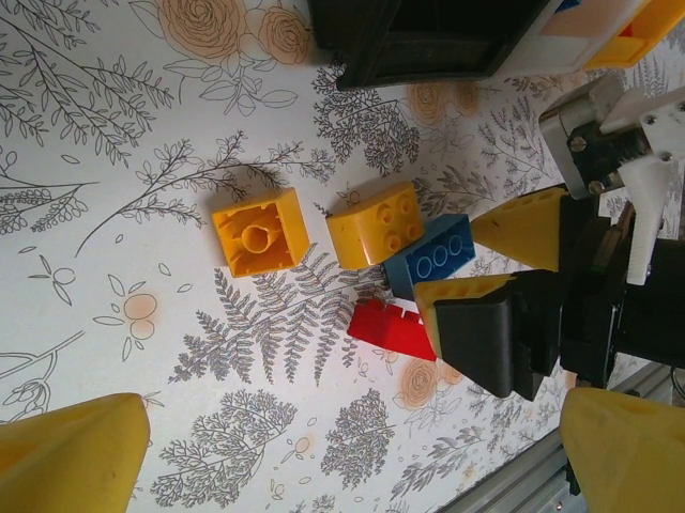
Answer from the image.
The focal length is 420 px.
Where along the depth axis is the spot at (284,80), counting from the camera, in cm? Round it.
It's 21 centimetres away.
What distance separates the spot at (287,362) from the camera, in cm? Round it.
About 22 centimetres.
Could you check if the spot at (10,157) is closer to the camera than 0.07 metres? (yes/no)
No.
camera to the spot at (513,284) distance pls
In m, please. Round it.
It's 0.18 metres away.
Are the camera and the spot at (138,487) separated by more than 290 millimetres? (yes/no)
No.
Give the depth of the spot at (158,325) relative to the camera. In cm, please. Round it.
Around 18 centimetres.
